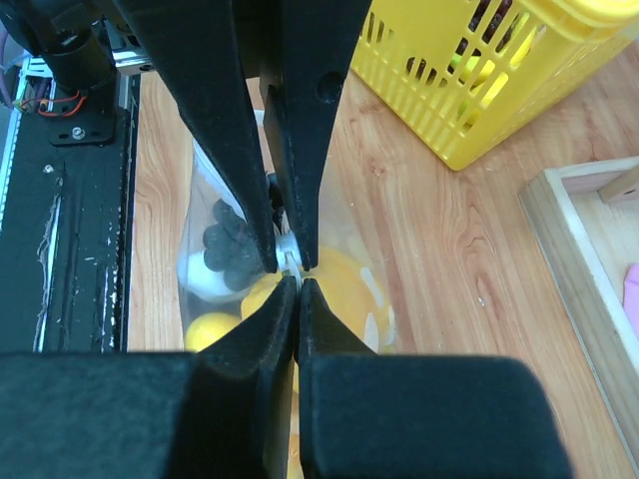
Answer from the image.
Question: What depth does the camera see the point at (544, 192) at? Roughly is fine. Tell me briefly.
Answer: The range from the camera to the point at (544, 192) is 16 inches.

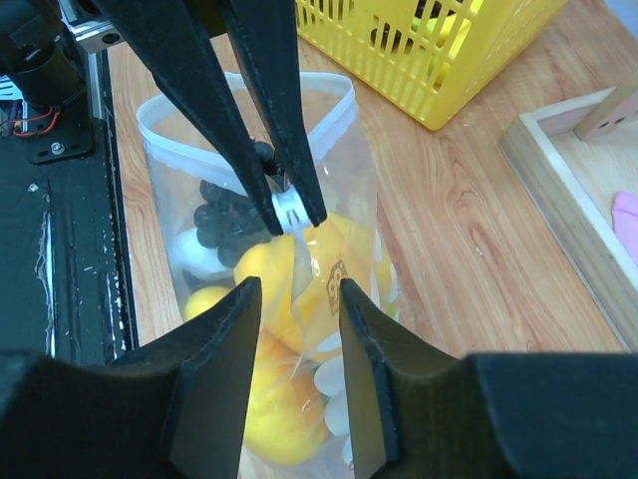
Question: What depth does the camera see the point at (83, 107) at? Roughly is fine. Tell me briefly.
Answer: The range from the camera to the point at (83, 107) is 18 inches.

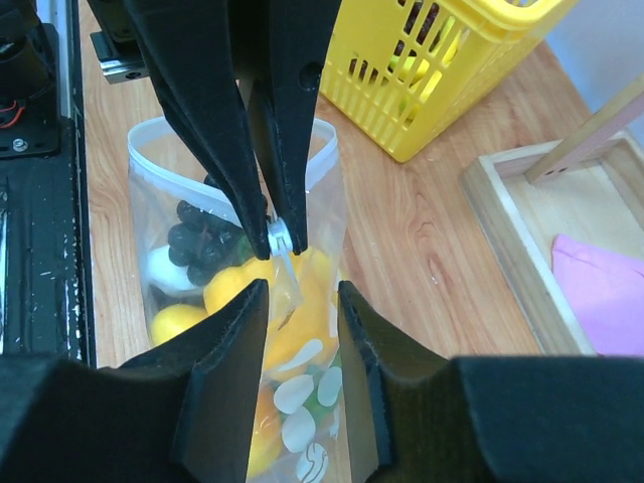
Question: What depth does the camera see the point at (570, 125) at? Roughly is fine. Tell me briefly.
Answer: The range from the camera to the point at (570, 125) is 23 inches.

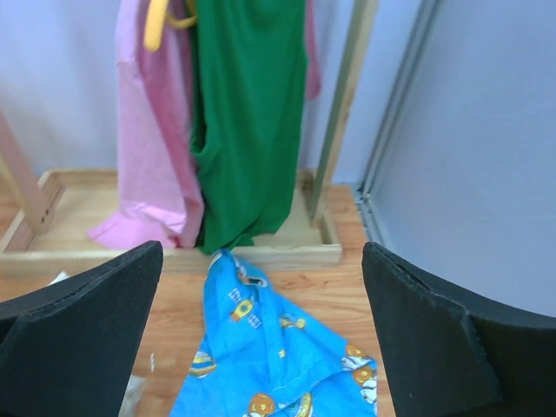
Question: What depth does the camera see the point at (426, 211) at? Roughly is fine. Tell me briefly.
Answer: The range from the camera to the point at (426, 211) is 23 inches.

